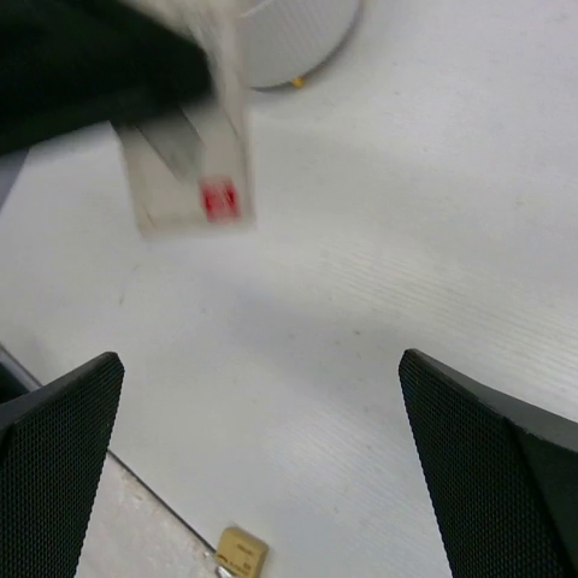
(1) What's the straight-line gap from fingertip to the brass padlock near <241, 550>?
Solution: 23.3 cm
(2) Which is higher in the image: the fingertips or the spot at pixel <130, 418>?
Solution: the fingertips
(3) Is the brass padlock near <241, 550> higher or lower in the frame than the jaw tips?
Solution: lower
